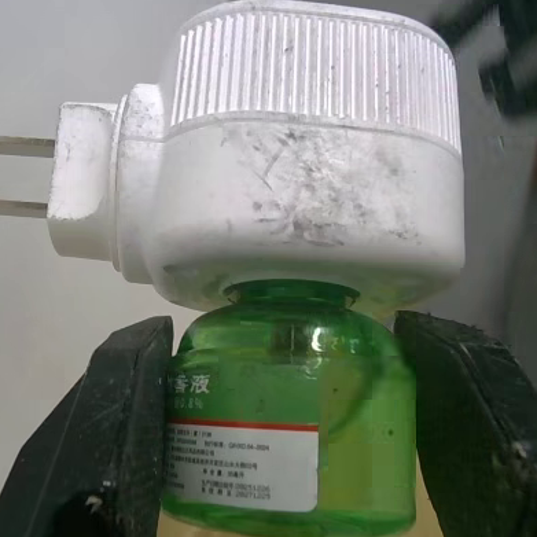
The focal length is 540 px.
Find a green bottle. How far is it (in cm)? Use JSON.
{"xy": [290, 396], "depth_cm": 7.5}
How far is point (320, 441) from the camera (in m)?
0.074
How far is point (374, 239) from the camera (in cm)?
7.2
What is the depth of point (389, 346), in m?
0.081
